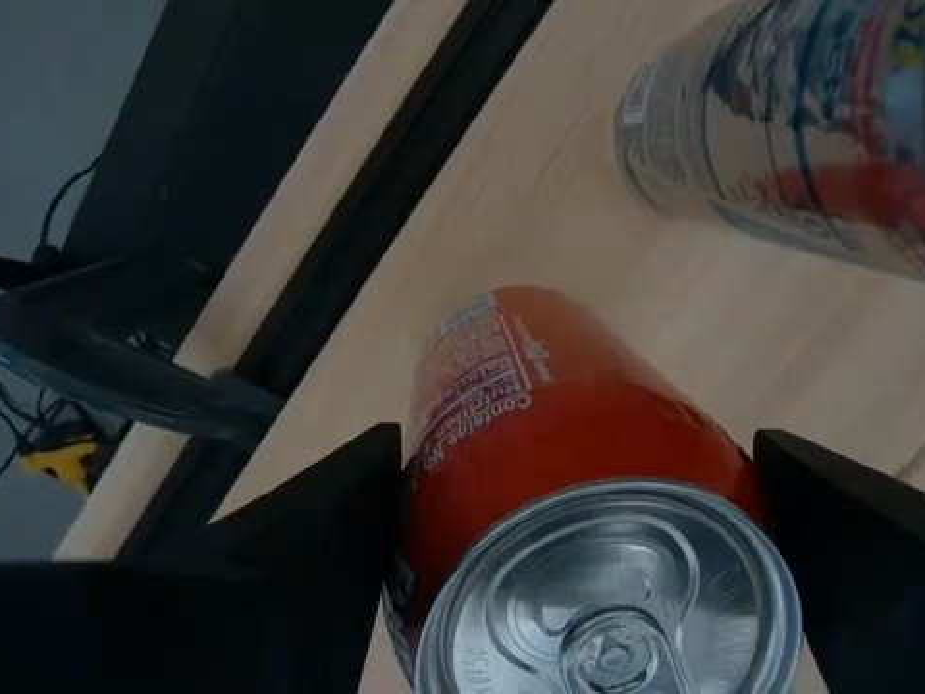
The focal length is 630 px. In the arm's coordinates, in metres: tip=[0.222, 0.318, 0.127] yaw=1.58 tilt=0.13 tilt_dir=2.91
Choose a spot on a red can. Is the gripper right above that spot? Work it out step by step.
Red can: at (548, 413)
Where the gripper would land: (595, 461)
Error right in the image ≈ -0.010 m
Error up in the image ≈ 0.016 m
Image right, in the arm's axes = (cos(yaw), sin(yaw)) = (cos(1.58), sin(1.58)) = (-0.009, 1.000)
Image up, in the arm's axes = (-sin(yaw), cos(yaw)) = (-1.000, -0.009)
Move = error right * image right + error up * image up = -0.010 * (-0.009, 1.000) + 0.016 * (-1.000, -0.009) = (-0.016, -0.010) m
Target = tip + move = (0.222, 0.318) + (-0.016, -0.010) = (0.206, 0.308) m
Length of the move = sqrt((-0.016)^2 + (-0.010)^2) = 0.019 m
Lined up (within 0.02 m)? 0.019 < 0.02, so yes
